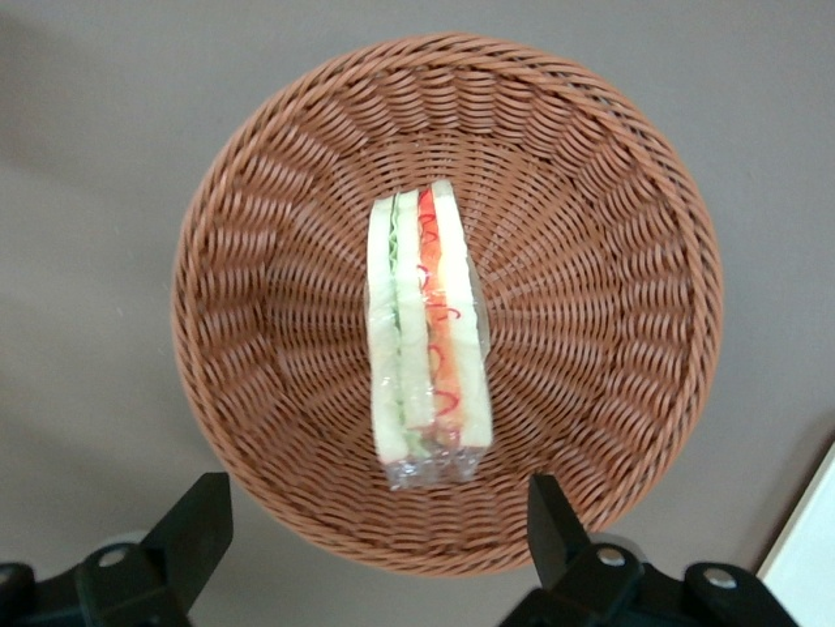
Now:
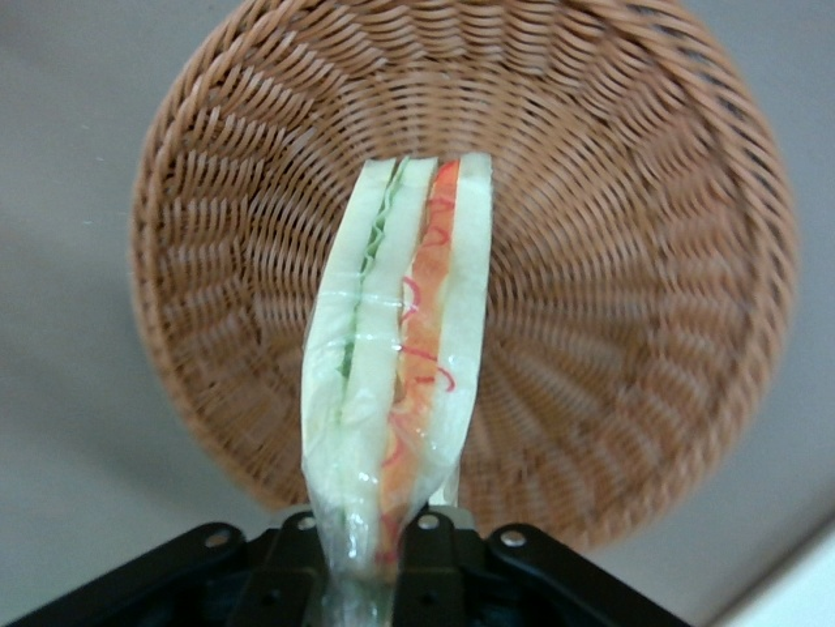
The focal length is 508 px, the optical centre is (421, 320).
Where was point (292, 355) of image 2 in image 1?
[317, 398]
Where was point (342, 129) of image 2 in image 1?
[339, 197]
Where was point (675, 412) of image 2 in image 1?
[651, 382]
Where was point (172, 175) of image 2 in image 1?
[206, 250]
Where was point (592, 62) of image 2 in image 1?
[529, 116]
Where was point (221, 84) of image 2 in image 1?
[242, 172]
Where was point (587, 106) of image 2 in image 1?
[531, 150]
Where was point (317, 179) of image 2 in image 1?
[323, 240]
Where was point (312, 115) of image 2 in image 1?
[312, 190]
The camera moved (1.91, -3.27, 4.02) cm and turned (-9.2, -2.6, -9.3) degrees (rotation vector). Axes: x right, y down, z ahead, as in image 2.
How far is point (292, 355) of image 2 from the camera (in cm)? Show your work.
In image 1: (317, 398)
Lens distortion: small
Without the rotation = (317, 398) rotated by (9.2, 2.6, 9.3) degrees = (337, 300)
Disparity in y = 300 - 355 = -55 px
Pixels from centre = 300 - 320 = -20 px
Depth = (focal length × move down - pixels from centre × move ahead) / disparity = (508 × (-3.27) - (-20) × 4.02) / (-55) = (-1661.16 - (-80.4)) / (-55) = -1580.76 / (-55) = 28.7 cm
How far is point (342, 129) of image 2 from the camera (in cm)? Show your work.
In image 1: (339, 197)
Lens distortion: small
Without the rotation = (339, 197) rotated by (9.2, 2.6, 9.3) degrees = (387, 97)
Disparity in x = 387 - 342 = 45 px
Pixels from centre = 387 - 421 = -34 px
Depth = (focal length × move right - pixels from centre × move ahead) / disparity = (508 × 1.91 - (-34) × 4.02) / 45 = (970.28 - (-136.68)) / 45 = 1106.96 / 45 = 24.6 cm
